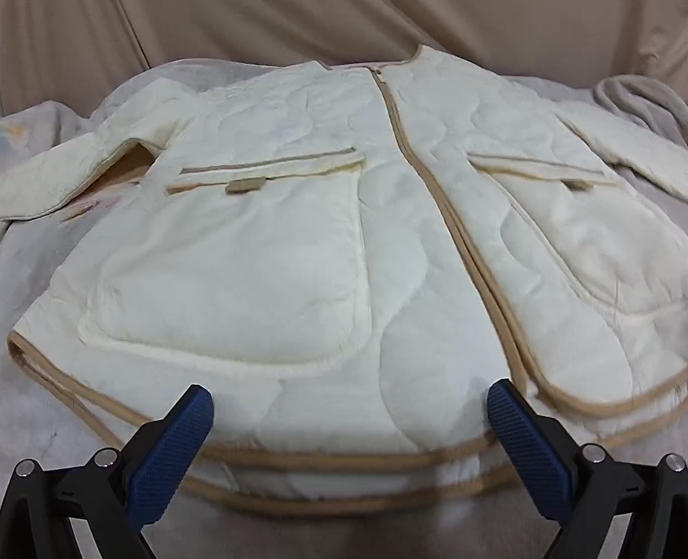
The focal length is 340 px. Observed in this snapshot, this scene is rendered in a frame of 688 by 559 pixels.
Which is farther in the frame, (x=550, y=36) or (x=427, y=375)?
(x=550, y=36)

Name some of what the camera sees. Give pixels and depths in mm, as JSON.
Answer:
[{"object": "cream quilted jacket", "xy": [326, 235], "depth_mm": 173}]

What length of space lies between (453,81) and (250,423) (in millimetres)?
461

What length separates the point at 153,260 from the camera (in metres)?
0.164

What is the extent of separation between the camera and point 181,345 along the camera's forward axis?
133 mm

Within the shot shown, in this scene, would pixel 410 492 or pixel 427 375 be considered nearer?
pixel 410 492

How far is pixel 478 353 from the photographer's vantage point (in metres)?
0.124

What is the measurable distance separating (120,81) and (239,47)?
27.0cm

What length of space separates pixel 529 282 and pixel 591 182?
0.180 metres

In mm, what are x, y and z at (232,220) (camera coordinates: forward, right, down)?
(187, -64, -34)

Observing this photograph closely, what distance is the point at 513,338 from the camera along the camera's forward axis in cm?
12.8

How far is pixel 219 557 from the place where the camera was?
8.3 cm

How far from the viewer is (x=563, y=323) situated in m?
0.130

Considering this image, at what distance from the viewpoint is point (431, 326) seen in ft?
0.448

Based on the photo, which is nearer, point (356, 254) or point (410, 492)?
point (410, 492)

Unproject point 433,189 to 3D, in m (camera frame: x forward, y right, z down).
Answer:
(0.228, 0.063, -0.064)

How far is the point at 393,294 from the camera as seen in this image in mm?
151

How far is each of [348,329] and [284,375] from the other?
31mm
